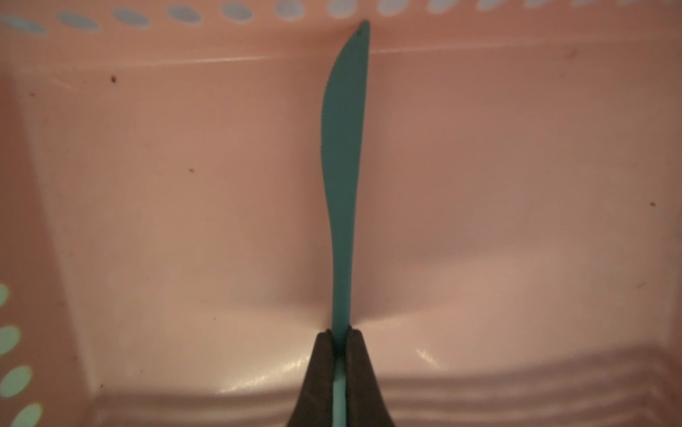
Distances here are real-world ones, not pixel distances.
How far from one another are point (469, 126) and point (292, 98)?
0.07 metres

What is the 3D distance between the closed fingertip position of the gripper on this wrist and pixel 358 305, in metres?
0.02

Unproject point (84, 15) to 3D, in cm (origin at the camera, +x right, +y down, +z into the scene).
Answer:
(-7.8, -5.5, 7.4)

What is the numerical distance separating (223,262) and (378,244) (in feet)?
0.20

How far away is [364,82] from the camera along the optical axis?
0.07 metres

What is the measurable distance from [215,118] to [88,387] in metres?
0.12

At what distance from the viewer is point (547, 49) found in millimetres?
88

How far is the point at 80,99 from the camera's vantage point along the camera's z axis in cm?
8.3

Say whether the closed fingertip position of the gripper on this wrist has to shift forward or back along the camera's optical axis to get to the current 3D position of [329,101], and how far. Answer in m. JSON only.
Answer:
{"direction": "back", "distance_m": 0.018}

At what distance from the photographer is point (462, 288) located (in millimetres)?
102

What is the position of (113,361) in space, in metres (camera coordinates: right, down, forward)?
(-0.094, 0.060, 0.100)

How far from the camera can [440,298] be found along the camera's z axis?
102mm

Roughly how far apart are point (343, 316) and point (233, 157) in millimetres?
69

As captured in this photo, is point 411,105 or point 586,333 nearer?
point 411,105

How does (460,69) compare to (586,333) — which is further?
(586,333)

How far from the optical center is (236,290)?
0.319ft

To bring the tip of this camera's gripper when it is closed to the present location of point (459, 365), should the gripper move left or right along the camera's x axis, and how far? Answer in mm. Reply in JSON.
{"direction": "right", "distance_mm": 57}

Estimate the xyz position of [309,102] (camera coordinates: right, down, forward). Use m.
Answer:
(-0.010, -0.035, 0.087)

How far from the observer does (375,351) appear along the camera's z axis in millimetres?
105

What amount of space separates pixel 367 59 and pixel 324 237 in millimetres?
60

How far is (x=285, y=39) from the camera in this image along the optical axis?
0.264 ft

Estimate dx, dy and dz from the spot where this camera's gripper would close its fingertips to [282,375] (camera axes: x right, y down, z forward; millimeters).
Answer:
(-23, 18, 10)

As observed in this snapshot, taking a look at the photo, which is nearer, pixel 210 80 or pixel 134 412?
pixel 210 80

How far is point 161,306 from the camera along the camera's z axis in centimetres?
9.7

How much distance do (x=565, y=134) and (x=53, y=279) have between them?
0.659ft
